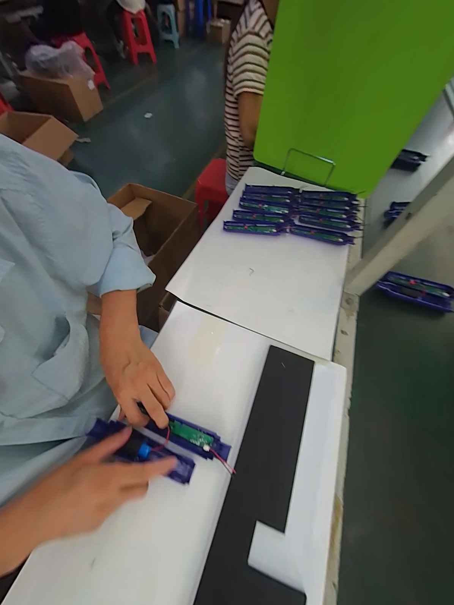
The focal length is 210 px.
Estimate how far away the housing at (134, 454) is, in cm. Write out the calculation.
Edges: (92, 427), (190, 478)
True size ~ 16.8 cm
Size in pixels = sqrt((190 - 92)**2 + (478 - 427)**2) = 110 px
Depth = focal length * true size / size in pixels = 210 * 16.8 / 110 = 32.1 cm
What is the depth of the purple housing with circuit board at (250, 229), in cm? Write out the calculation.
Edges: (223, 226), (285, 230)
True size ~ 16.7 cm
Size in pixels = sqrt((285 - 223)**2 + (230 - 226)**2) = 62 px
Depth = focal length * true size / size in pixels = 210 * 16.7 / 62 = 56.6 cm
